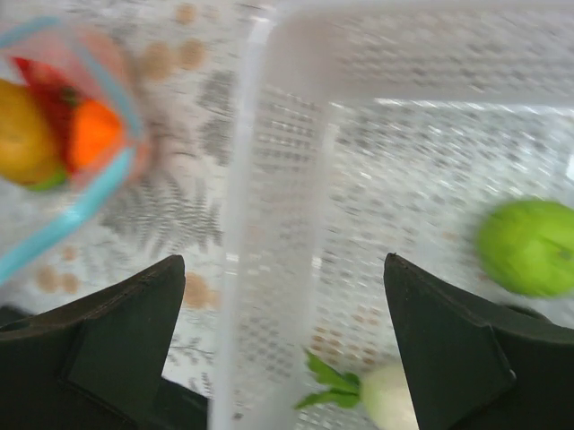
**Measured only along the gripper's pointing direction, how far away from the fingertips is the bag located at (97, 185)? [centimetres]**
7.9 cm

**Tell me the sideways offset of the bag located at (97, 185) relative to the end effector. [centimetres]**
Left: 12.1 cm

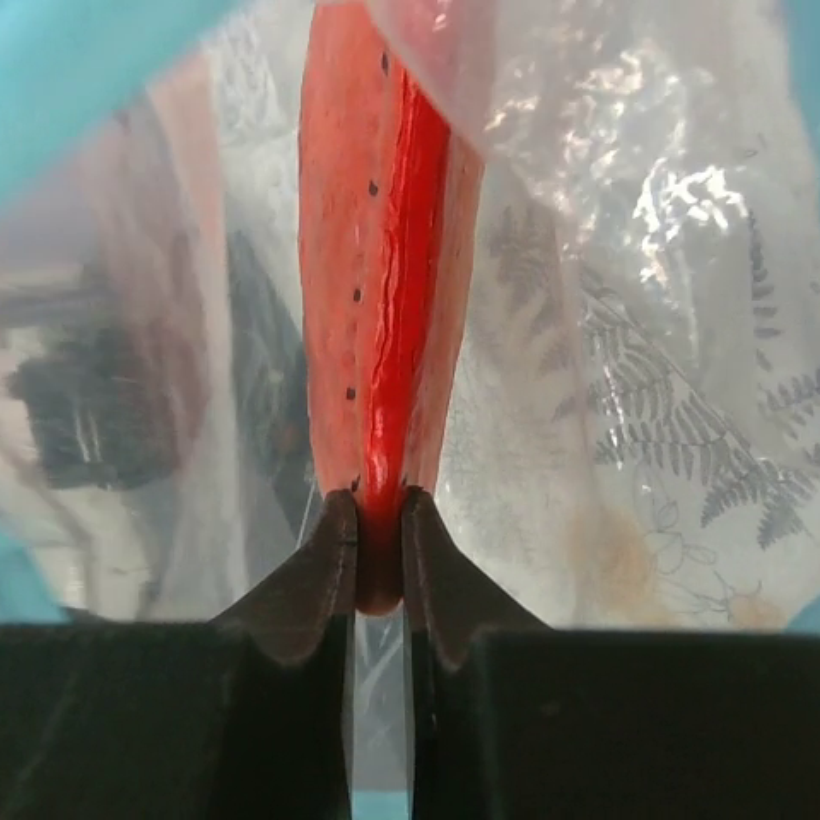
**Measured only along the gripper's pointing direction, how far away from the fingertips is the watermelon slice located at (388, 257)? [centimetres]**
2.0 cm

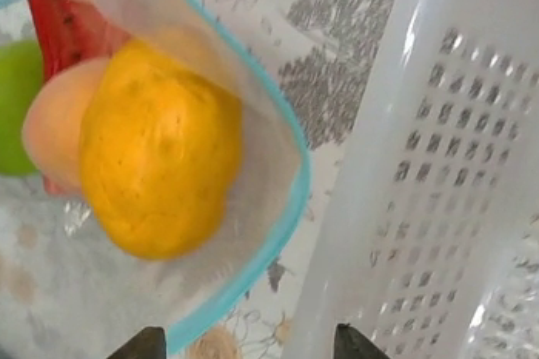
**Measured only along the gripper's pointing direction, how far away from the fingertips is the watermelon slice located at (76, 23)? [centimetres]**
21.8 cm

